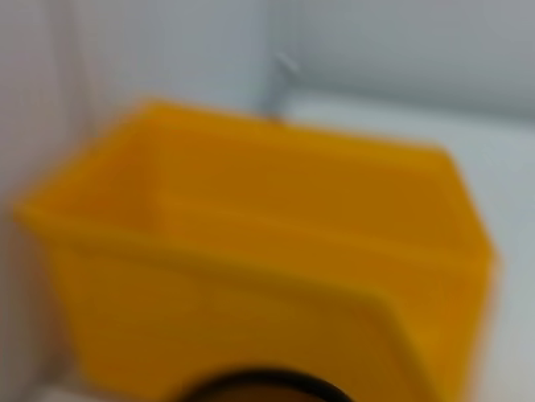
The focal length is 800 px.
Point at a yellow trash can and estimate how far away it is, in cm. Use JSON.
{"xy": [215, 196], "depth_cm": 49.3}
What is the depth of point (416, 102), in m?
0.777
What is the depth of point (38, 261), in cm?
44.3
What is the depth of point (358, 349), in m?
0.361
